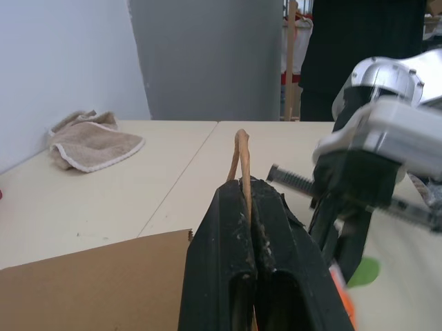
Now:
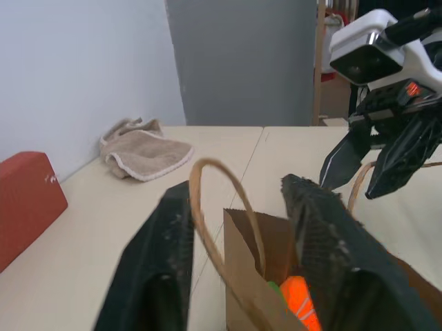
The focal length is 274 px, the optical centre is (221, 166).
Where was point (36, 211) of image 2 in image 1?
out of view
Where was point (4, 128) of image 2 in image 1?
out of view
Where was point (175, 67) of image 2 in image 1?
[137, 62]
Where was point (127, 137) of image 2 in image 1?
[75, 129]
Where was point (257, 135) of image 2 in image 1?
[209, 129]
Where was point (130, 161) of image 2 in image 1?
[74, 152]
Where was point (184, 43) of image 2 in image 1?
[146, 37]
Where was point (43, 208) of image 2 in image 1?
out of view
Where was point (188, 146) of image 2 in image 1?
[139, 138]
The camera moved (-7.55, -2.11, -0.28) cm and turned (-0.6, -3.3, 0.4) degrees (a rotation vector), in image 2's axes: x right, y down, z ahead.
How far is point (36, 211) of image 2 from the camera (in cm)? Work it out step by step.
Match in image 1: out of view, so can't triangulate
Estimated depth ≈ 43.6 cm
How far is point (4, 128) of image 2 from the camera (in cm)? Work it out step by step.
Match in image 1: out of view, so can't triangulate
Estimated depth ≈ 46.2 cm
